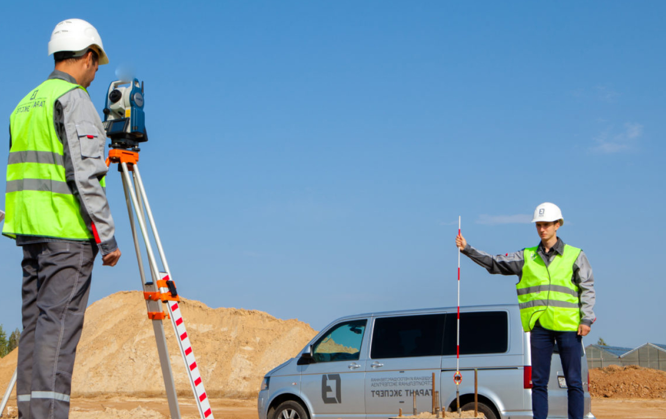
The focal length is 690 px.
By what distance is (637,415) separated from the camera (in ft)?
51.1

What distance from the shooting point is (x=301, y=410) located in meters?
10.6

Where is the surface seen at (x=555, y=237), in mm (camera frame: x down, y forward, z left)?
(278, 6957, -2224)

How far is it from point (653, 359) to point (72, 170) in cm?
3422

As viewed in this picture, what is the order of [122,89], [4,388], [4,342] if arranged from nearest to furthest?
[122,89] → [4,388] → [4,342]

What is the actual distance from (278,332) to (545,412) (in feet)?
76.6

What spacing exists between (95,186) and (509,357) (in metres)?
6.80

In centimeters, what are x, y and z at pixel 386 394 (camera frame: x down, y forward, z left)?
(265, 994, -77)

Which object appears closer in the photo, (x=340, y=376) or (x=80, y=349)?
(x=340, y=376)

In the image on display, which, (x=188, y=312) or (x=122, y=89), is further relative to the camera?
(x=188, y=312)

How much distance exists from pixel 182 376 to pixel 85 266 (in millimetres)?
23137

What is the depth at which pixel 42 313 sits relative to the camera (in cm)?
368

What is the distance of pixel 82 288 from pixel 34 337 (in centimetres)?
35

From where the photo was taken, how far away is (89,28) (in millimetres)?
4180

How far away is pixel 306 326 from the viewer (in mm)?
30000

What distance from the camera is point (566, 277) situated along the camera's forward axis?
6707 mm

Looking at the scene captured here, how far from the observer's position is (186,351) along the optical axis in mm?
5336

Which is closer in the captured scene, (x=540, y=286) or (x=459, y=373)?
(x=540, y=286)

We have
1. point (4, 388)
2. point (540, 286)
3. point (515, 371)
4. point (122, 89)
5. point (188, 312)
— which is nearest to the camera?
point (122, 89)

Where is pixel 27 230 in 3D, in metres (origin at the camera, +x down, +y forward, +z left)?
(0.12, 3.83, 1.68)

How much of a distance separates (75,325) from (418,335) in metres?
6.95

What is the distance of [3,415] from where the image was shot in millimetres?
13148

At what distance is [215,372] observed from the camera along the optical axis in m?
26.7
